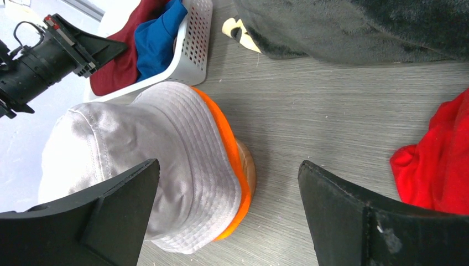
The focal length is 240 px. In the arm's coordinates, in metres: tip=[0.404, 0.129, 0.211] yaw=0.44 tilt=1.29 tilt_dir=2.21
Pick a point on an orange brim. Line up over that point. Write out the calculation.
Orange brim: pixel (223, 127)
Going straight down, the gripper lands at: (321, 194)
Offset right in the picture ~ -0.080 m
Offset up in the picture ~ 0.079 m
Picture right, in the arm's axes = (cos(yaw), sin(yaw)) = (cos(0.44), sin(0.44)) = (0.905, 0.426)
Picture up, in the arm's axes = (-sin(yaw), cos(yaw)) = (-0.426, 0.905)
Move = offset right * picture right + offset up * picture up = -0.080 * (0.905, 0.426) + 0.079 * (-0.426, 0.905) = (-0.106, 0.037) m
New position = tip + move = (0.404, 0.129) + (-0.106, 0.037) = (0.298, 0.166) m
Length of the move = sqrt((-0.106)**2 + 0.037**2) = 0.112 m
Already lined up (within 0.02 m)? 0.112 >= 0.02, so no
